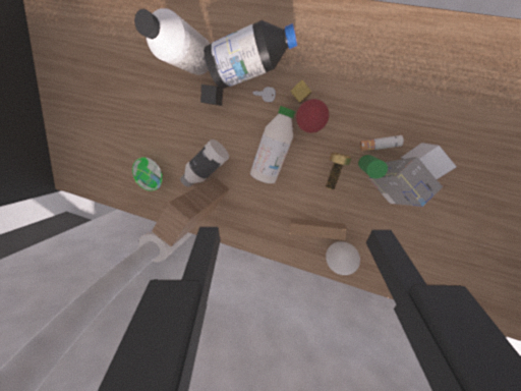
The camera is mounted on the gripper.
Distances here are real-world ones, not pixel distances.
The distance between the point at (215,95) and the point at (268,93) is 10.1 cm.
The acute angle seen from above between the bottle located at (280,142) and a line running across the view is 70 deg.
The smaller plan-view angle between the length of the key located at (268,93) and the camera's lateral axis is 9 deg.
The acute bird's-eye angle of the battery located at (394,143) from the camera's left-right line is 10 deg.
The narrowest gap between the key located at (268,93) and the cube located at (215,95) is 6.3 cm.
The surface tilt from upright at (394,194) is 24 deg.
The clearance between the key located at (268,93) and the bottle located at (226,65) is 2.5 cm.
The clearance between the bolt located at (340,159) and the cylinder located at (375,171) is 1.8 cm.
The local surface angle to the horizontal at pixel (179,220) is 1 deg.
